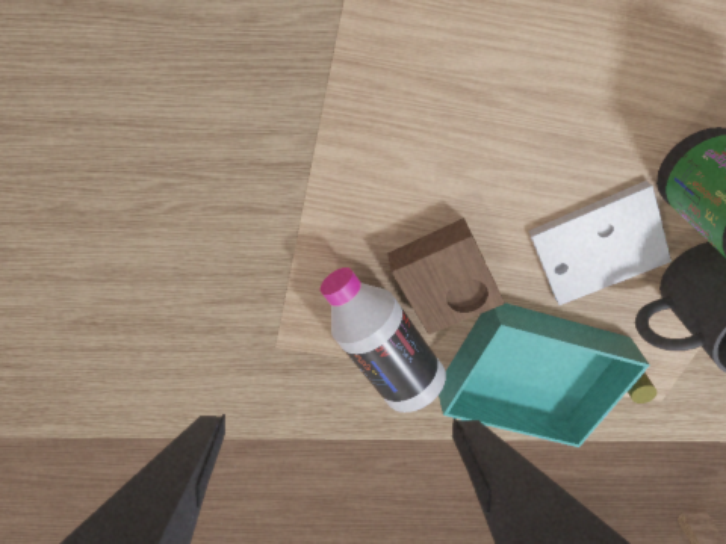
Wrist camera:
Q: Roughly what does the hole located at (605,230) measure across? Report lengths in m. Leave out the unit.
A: 0.013
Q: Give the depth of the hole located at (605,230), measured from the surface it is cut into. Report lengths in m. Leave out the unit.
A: 0.005
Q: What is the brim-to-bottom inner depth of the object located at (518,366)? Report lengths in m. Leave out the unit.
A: 0.033
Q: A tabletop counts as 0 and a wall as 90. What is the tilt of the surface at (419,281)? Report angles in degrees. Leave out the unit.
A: 0
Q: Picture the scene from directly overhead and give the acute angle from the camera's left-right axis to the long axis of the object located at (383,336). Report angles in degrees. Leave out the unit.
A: 60
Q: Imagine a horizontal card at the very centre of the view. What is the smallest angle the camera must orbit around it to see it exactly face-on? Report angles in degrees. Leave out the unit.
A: 34
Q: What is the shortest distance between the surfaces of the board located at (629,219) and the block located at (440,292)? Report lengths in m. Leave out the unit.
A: 0.039
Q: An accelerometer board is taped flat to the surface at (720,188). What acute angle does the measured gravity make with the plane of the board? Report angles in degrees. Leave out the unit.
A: 0
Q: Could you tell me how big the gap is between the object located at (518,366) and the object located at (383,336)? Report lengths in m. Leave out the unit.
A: 0.018
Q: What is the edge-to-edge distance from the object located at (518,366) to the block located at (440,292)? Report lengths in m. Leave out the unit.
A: 0.012
